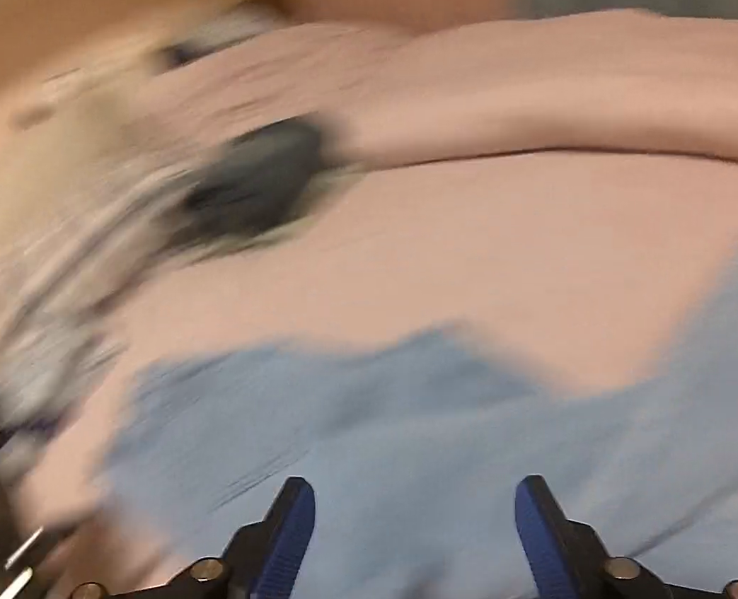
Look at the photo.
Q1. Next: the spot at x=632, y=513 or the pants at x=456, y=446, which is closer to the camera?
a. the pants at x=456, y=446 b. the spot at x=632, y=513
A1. b.

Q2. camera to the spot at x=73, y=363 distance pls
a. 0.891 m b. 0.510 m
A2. b.

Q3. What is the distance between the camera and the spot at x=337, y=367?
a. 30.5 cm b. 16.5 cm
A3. a.

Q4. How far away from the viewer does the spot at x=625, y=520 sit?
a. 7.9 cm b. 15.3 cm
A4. b.

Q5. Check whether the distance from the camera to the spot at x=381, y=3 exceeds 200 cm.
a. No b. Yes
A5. a.

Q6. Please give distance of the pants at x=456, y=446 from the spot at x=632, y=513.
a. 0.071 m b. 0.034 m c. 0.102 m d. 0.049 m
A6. c.

